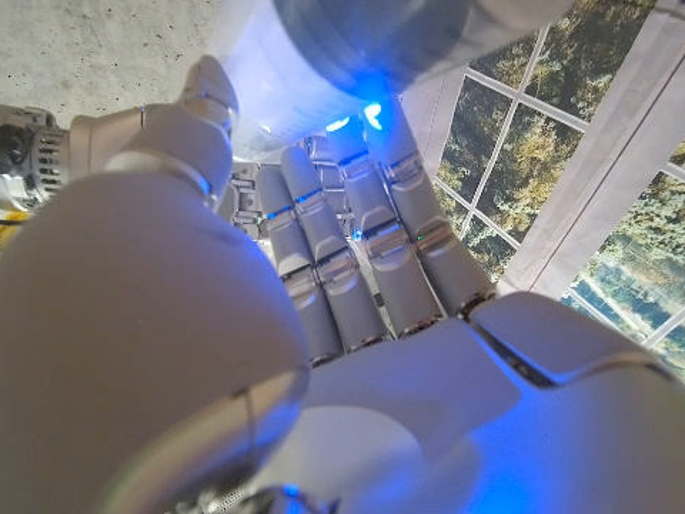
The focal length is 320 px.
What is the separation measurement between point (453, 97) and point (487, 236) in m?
0.25

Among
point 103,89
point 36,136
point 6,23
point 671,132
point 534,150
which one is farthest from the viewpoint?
point 103,89

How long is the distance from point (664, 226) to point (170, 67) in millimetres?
863

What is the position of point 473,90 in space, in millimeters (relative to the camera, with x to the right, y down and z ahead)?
(231, -268, 553)

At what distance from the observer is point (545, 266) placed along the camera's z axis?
50.7 centimetres

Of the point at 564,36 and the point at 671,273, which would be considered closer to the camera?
the point at 671,273

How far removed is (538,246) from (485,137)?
0.643ft

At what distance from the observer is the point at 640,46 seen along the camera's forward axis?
351 millimetres

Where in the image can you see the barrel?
[384,34]

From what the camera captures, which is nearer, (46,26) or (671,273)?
(671,273)

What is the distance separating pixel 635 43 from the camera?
13.91 inches

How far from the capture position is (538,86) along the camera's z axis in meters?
0.46

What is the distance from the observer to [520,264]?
0.55 meters

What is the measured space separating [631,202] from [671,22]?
178 mm

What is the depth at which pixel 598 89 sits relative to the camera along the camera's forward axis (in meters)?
0.39

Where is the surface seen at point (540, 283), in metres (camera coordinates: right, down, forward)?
(0.337, 0.041, 0.522)

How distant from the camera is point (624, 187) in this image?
0.39m

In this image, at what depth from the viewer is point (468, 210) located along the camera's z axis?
0.62m
